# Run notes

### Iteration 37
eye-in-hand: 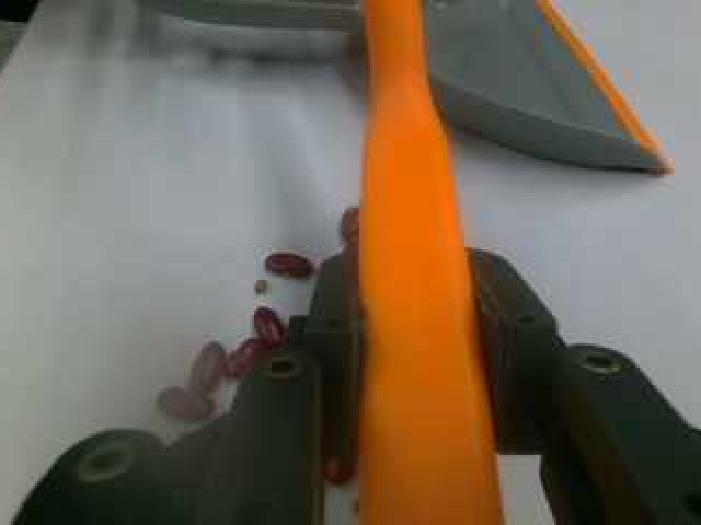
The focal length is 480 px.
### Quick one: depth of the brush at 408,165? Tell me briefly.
The camera is 0.094m from the brush at 408,165.


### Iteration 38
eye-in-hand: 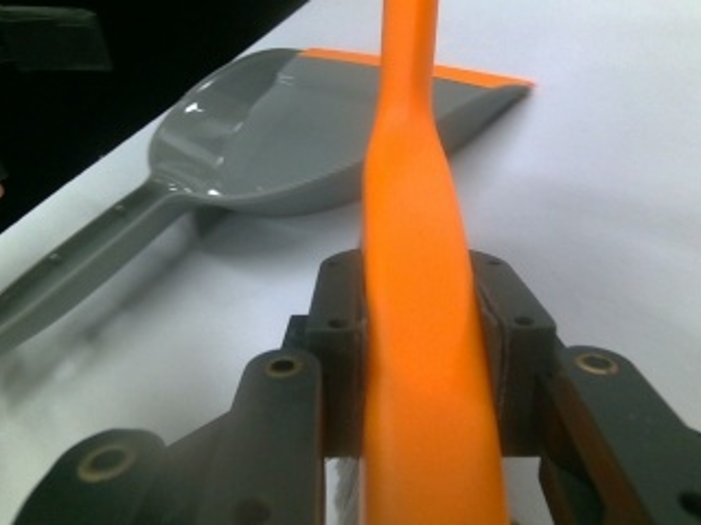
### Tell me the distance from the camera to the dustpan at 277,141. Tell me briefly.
That's 0.271m.

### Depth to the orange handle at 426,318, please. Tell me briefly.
The orange handle at 426,318 sits about 0.081m away.

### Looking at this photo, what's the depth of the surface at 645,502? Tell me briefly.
Looks like 0.045m.


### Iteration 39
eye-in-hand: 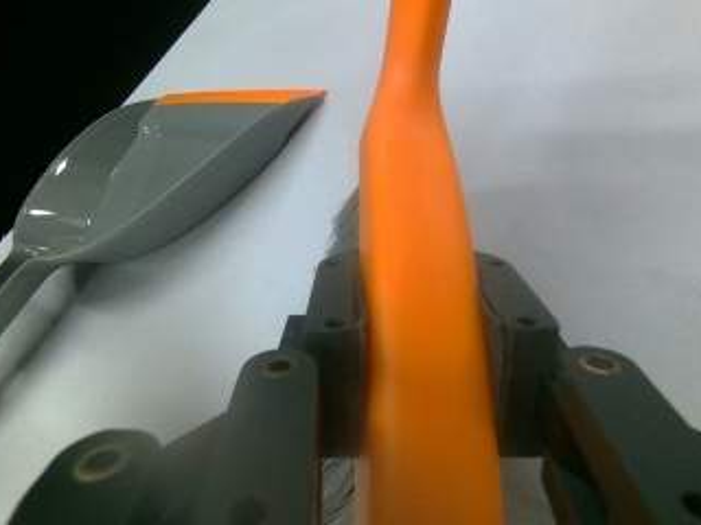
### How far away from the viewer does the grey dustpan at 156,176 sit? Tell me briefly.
0.296m from the camera.

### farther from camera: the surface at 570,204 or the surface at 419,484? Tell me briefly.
The more distant is the surface at 570,204.

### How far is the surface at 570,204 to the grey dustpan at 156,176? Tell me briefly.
That's roughly 0.245m.

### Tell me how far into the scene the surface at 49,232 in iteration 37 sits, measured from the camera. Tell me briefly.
The depth is 0.173m.

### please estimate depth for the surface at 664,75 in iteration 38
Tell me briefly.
Maybe 0.189m.

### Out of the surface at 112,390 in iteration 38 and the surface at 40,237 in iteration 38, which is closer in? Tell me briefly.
The surface at 112,390 in iteration 38 is in front.

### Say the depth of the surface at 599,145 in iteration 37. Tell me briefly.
0.211m, roughly.

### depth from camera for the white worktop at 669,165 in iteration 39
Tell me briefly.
About 0.130m.

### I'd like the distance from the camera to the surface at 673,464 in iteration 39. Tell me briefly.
I'd estimate 0.048m.

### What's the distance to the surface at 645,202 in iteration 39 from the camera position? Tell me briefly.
Depth: 0.128m.

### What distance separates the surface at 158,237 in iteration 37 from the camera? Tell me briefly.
Around 0.176m.

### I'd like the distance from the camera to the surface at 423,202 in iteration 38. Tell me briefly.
I'd estimate 0.090m.

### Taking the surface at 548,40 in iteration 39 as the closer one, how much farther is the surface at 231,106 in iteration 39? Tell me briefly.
0.105m behind.

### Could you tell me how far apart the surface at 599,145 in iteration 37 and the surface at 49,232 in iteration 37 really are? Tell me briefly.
About 0.228m.

